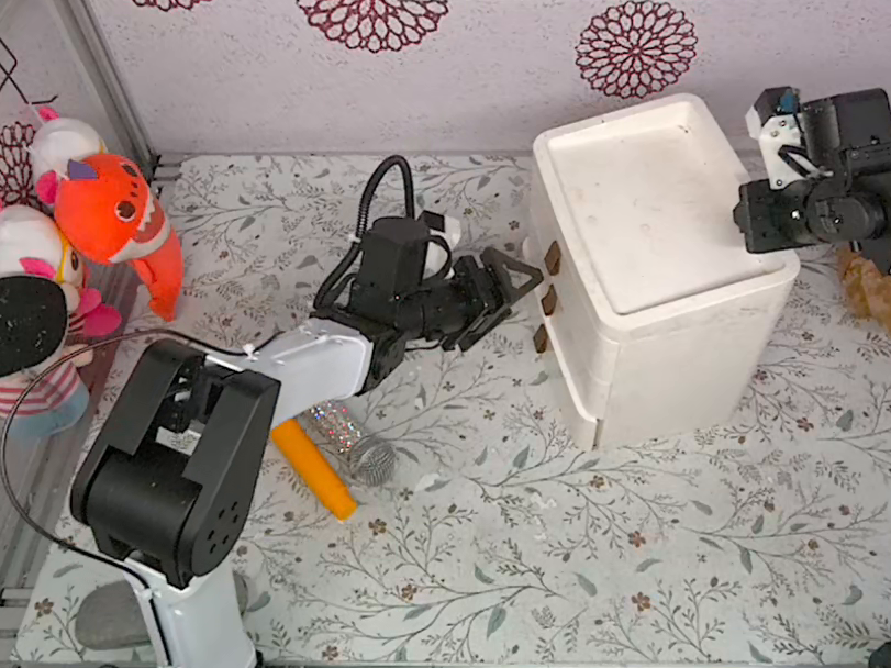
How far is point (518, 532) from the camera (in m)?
0.88
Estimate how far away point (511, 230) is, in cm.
115.0
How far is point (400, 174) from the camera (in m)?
0.85
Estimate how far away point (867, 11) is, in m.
1.10
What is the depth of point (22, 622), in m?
0.82
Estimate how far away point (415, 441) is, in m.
0.95
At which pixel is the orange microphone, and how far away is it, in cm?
(299, 446), 92.0 cm
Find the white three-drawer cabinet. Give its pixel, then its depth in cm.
(666, 315), 76.0 cm
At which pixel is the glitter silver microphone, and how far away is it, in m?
(362, 463), 0.886 m
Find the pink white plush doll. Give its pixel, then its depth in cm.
(28, 242), 87.4 cm
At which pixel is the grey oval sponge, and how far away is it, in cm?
(109, 616), 79.7 cm
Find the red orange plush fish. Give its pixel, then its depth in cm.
(108, 212), 90.4 cm
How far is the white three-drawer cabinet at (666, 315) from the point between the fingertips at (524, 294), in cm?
21.3
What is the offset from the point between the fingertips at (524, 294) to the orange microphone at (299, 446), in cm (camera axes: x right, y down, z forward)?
-25.4, 17.0, -1.2
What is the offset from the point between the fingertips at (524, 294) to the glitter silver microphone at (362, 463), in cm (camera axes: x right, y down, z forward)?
-17.8, 17.9, -4.6
